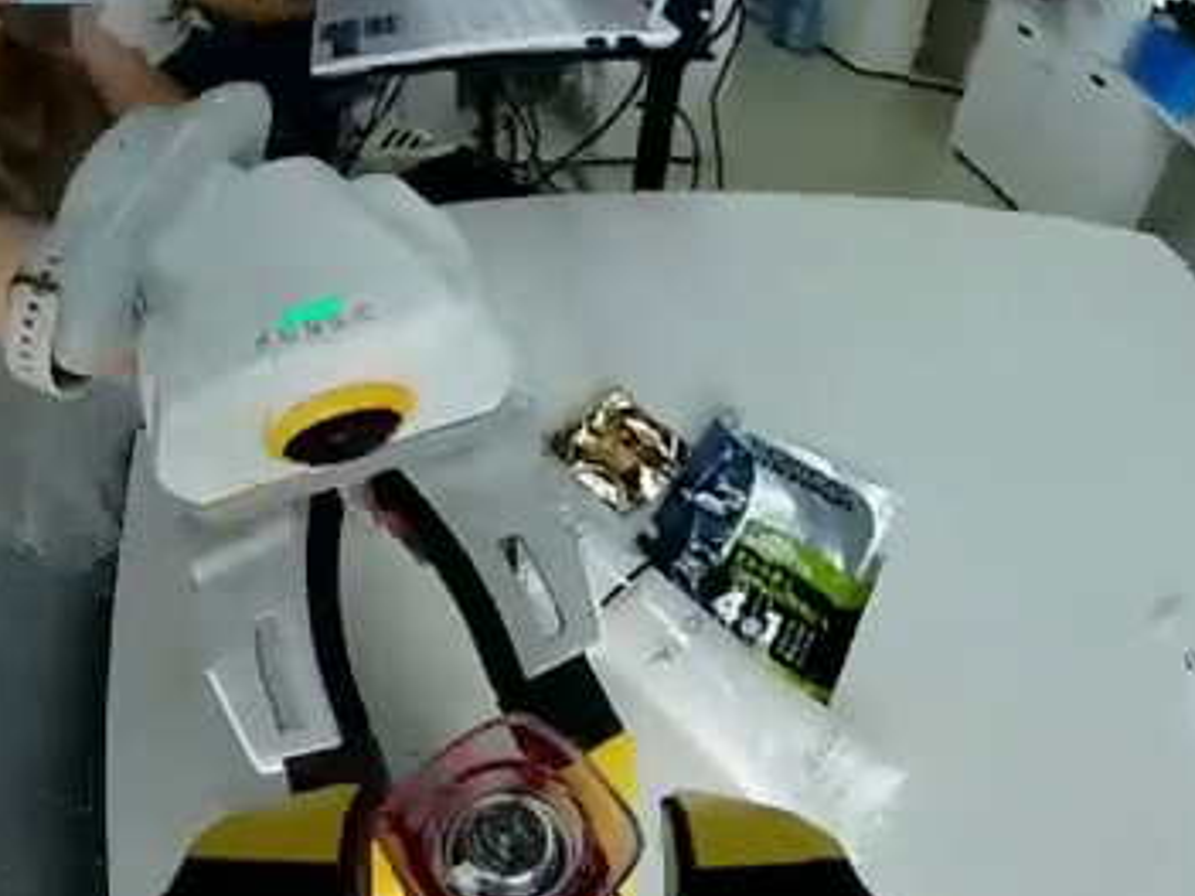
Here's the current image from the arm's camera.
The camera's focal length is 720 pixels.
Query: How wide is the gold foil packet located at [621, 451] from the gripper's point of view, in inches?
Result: Approx. 2.3 in
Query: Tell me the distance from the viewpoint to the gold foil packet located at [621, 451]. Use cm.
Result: Approx. 37.0 cm
